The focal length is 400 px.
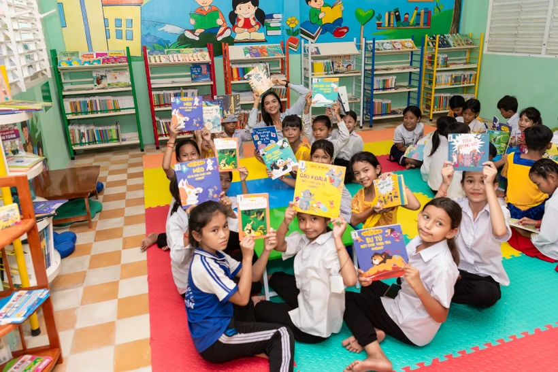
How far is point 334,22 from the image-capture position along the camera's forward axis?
704cm

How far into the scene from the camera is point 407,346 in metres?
2.31

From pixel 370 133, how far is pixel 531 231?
13.0 feet

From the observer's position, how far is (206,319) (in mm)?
2084

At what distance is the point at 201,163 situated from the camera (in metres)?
2.62

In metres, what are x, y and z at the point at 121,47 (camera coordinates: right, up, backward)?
(-2.46, 2.17, -6.27)

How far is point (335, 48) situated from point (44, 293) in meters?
6.16

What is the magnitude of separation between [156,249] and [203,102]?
4.72 feet

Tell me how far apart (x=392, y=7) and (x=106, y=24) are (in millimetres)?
4840

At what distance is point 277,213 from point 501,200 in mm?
1663

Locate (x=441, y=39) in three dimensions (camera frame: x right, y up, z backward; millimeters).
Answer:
(2930, 2643, -7223)

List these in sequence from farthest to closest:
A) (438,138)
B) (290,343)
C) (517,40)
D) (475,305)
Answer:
(517,40), (438,138), (475,305), (290,343)

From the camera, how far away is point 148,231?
12.8 feet

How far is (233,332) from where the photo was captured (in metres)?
2.12

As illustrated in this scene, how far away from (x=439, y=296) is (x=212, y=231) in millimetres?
1178

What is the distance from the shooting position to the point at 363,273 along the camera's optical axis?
2016 millimetres

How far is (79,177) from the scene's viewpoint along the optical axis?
4.29m

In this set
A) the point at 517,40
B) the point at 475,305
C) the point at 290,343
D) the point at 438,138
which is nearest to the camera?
the point at 290,343

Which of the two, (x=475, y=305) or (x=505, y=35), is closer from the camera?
(x=475, y=305)

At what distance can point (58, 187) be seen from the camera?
4039 millimetres

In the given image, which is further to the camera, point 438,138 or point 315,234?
point 438,138

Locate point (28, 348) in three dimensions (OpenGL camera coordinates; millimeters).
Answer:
(-1468, -952, -2352)
